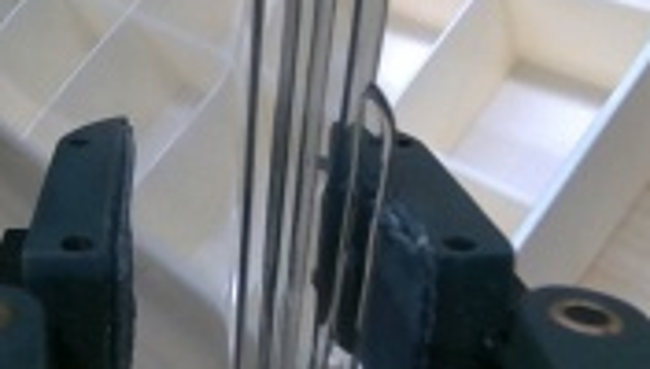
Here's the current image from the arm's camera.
Which is nearer to us in this shot, point (633,352) or point (526,223)?

Point (633,352)

Checking: how far is point (378,238) from my camera right now?

8.8 centimeters

What depth would a depth sensor at the camera report for point (603,68)?

26.1 centimeters

